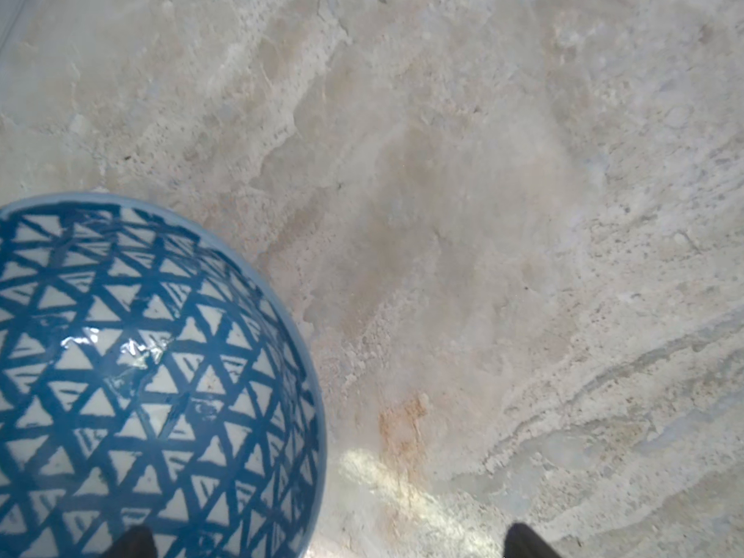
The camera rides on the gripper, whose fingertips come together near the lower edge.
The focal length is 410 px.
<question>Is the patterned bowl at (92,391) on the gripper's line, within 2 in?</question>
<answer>no</answer>
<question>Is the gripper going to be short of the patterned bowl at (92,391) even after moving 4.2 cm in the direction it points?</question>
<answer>yes</answer>
